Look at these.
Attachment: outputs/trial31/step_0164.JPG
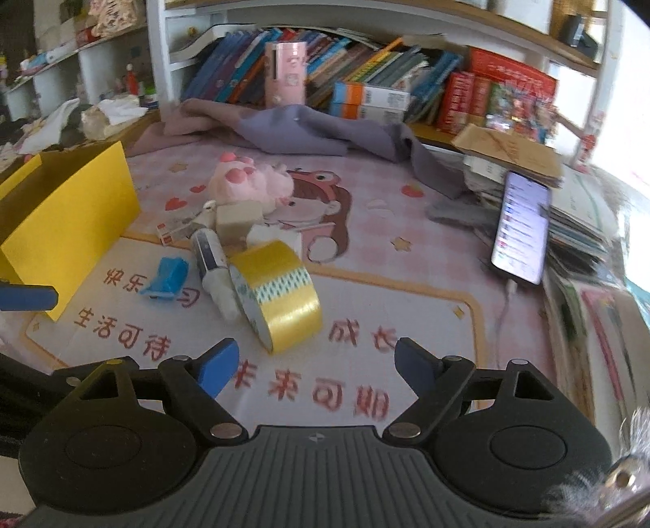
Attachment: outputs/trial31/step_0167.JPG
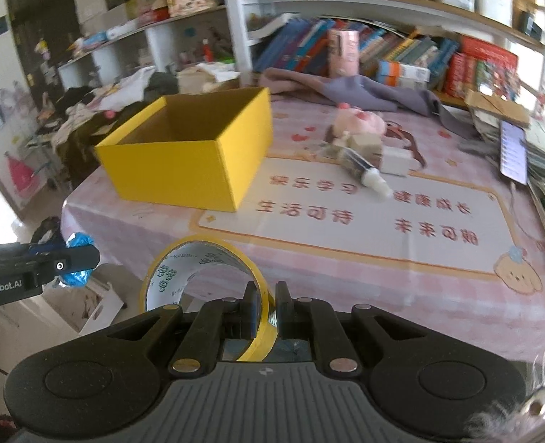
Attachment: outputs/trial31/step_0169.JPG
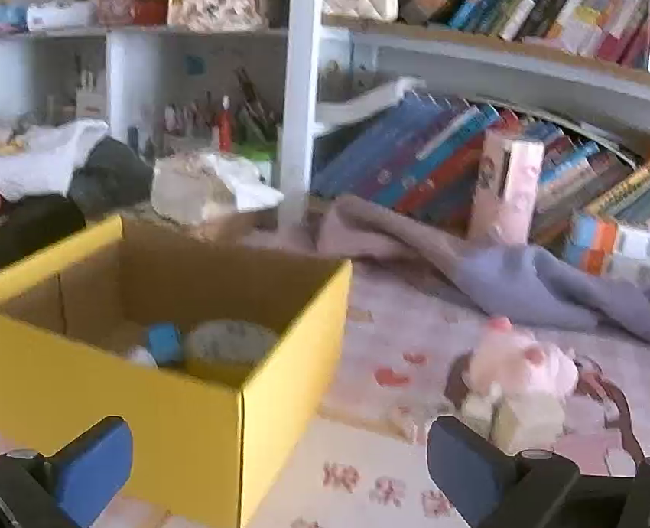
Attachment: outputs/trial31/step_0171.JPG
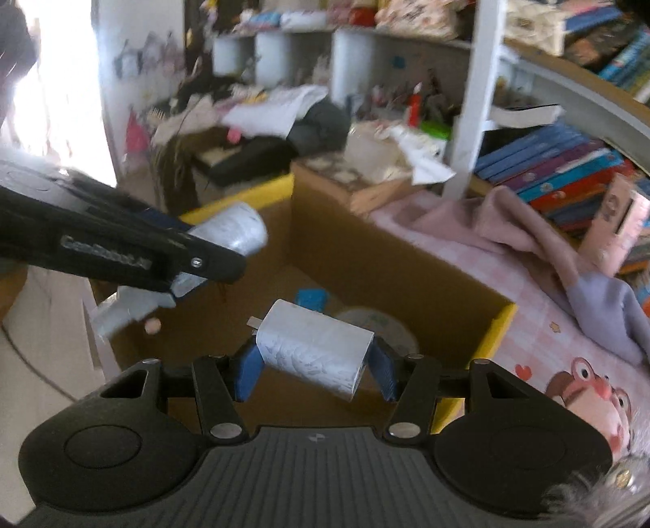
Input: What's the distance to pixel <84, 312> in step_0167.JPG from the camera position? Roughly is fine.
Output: Looks like 997 millimetres.
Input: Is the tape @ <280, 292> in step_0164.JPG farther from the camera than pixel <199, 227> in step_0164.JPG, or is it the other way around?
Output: Pixel <199, 227> in step_0164.JPG is further.
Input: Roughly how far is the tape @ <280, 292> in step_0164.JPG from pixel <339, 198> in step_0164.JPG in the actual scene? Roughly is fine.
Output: Close to 255 millimetres.
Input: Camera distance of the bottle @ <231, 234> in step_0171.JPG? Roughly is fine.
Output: Roughly 169 millimetres from the viewpoint.
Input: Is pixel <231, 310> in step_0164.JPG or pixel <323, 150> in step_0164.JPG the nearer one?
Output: That's pixel <231, 310> in step_0164.JPG.
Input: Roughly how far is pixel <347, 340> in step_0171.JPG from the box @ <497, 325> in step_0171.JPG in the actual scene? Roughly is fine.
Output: Somewhere around 121 millimetres.
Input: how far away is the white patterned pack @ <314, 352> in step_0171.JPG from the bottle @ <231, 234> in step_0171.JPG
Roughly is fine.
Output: It comes to 90 millimetres.
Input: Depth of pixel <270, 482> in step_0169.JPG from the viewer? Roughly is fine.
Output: Looks like 378 millimetres.
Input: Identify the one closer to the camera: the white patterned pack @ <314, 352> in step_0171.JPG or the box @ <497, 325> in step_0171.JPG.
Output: That would be the white patterned pack.
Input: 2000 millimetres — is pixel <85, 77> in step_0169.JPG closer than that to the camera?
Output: yep
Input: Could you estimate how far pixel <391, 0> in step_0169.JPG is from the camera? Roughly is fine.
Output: 725 millimetres or so.
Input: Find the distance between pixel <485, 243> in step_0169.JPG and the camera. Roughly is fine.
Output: Depth: 751 millimetres.
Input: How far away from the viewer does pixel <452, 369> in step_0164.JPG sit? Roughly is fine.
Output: I'd say 81 millimetres.
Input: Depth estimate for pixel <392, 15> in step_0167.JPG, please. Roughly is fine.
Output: Depth: 619 millimetres.
